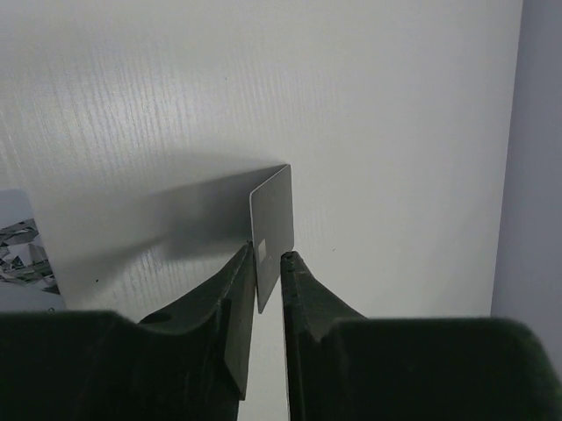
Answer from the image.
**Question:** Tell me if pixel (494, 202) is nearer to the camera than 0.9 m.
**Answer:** Yes

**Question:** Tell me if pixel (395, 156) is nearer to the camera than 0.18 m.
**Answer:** No

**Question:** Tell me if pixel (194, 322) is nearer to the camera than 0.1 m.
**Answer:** Yes

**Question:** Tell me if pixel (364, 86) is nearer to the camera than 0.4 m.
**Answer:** Yes

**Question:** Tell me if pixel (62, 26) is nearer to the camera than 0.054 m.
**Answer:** No

